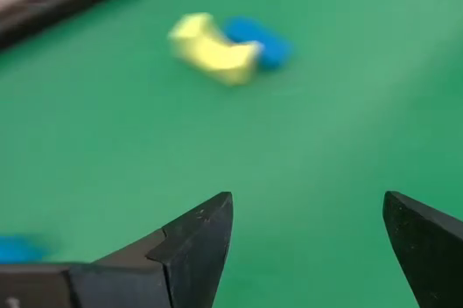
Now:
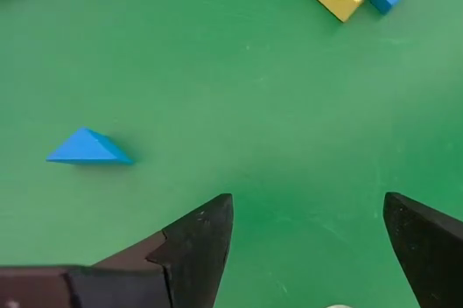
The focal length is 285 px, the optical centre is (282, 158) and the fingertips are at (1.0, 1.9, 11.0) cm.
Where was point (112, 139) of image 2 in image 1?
[25, 235]
